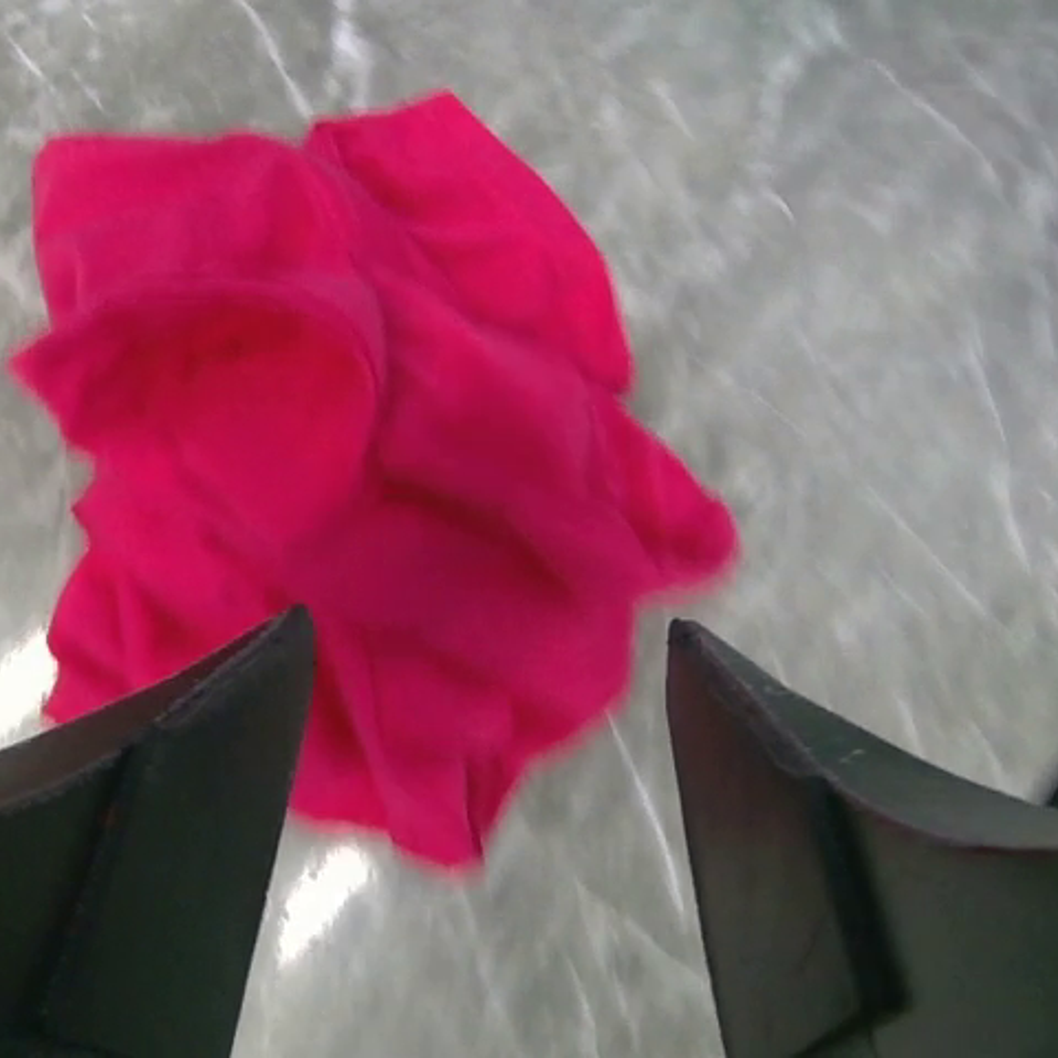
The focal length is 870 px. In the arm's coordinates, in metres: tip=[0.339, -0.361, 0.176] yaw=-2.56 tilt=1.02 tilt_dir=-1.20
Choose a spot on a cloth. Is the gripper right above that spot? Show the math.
Cloth: pixel (331, 358)
Where the gripper would land: (396, 632)
Error right in the picture ≈ -0.022 m
Error up in the picture ≈ 0.066 m
Picture right, in the arm's axes = (cos(yaw), sin(yaw)) = (cos(-2.56), sin(-2.56)) = (-0.836, -0.549)
Picture up, in the arm's axes = (-sin(yaw), cos(yaw)) = (0.549, -0.836)
Move = error right · picture right + error up · picture up = -0.022 · (-0.836, -0.549) + 0.066 · (0.549, -0.836) = (0.055, -0.043) m
Target = tip + move = (0.339, -0.361) + (0.055, -0.043) = (0.394, -0.404) m
Distance to move = √(0.055² + (-0.043)²) = 0.070 m
Lined up (within 0.02 m)? 0.070 ≥ 0.02, so no
